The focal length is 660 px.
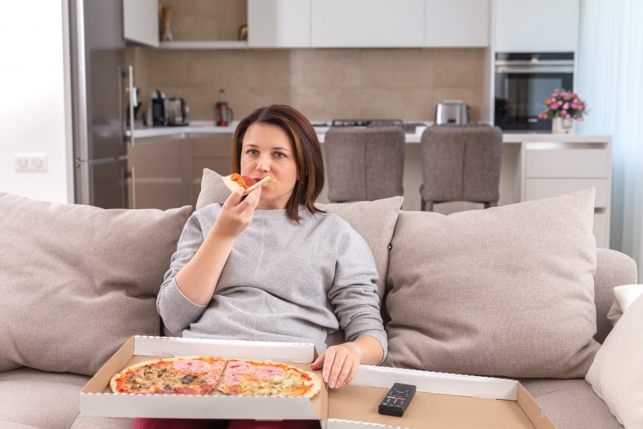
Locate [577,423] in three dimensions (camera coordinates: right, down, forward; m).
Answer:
(0.50, 0.41, 1.29)

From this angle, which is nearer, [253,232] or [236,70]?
[253,232]

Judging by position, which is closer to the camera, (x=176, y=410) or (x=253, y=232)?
(x=176, y=410)

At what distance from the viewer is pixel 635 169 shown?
13.3ft

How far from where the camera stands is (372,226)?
166cm

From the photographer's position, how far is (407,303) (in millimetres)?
1566

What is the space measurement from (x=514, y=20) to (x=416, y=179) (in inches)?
56.3

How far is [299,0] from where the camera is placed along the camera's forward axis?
5.17 metres

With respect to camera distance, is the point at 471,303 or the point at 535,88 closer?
the point at 471,303

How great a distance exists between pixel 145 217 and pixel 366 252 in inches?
22.8

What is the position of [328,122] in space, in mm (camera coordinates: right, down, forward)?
(62, -795, 5711)

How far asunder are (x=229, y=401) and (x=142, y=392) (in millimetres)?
143

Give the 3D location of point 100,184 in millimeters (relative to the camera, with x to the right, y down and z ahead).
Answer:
(-1204, -164, 3619)

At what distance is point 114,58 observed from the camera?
12.7 feet

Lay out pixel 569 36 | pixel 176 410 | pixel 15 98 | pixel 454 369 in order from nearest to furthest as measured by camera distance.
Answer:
pixel 176 410 < pixel 454 369 < pixel 15 98 < pixel 569 36

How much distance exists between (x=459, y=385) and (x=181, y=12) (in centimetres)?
513

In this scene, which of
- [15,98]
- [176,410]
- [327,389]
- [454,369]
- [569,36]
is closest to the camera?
[176,410]

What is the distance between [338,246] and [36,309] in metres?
0.74

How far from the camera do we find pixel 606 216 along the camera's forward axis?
13.6 feet

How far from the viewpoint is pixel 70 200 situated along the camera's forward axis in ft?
11.3

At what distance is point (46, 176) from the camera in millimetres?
3418

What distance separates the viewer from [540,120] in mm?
5094

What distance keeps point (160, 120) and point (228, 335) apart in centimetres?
399
